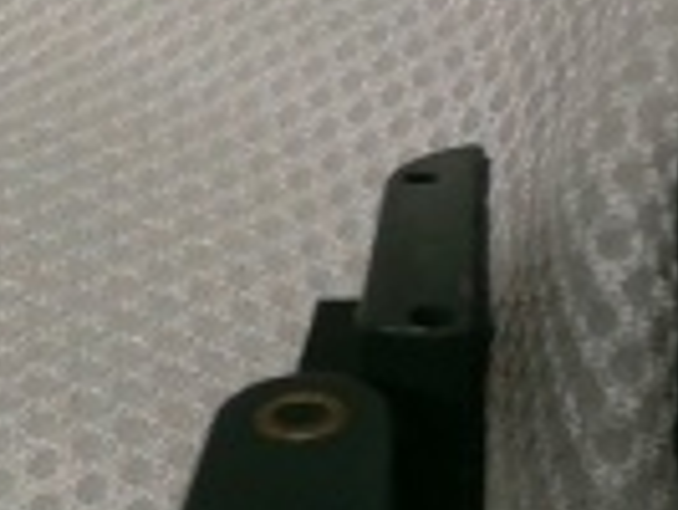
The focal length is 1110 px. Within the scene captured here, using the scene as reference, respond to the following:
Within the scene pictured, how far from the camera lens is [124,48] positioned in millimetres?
159

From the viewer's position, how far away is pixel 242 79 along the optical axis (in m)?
0.148

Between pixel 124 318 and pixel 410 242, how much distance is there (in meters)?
0.053

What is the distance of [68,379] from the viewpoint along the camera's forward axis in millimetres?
125

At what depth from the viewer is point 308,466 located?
0.067 m

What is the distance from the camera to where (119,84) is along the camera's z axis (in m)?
0.155

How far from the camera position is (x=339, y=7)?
0.149 m

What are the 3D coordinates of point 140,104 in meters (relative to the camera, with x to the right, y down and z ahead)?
(-0.026, -0.020, 0.152)

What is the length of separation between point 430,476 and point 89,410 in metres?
0.055

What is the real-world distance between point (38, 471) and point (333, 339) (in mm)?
47

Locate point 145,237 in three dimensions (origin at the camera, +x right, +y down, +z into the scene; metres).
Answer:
(-0.023, -0.002, 0.137)

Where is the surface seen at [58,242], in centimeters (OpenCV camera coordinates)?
(-3.4, -0.2, 14.0)

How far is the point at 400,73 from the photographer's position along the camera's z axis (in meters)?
0.139

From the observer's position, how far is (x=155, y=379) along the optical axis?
4.85 inches

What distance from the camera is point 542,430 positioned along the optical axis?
9.2cm

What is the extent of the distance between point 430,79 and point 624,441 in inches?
2.49
